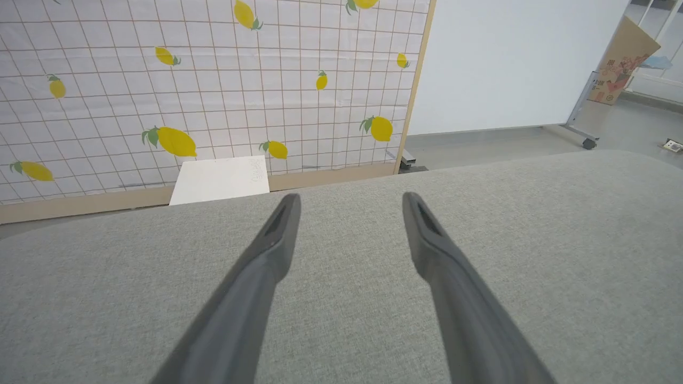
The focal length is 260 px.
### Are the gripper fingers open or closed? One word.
Open

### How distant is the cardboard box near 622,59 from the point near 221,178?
2522 millimetres

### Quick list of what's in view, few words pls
gripper fingers, grey surface, lemon-print panel, white board, cardboard box

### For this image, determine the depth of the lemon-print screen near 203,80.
573 millimetres

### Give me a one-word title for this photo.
Gripper

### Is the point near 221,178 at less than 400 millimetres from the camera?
No

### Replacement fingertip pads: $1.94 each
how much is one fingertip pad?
$1.94 each

